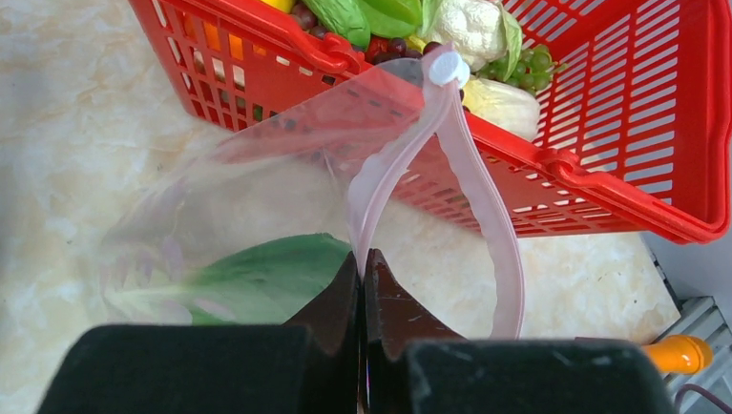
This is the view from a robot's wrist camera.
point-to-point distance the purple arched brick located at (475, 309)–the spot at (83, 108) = Can't see any purple arched brick
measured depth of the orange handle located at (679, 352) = 52 centimetres
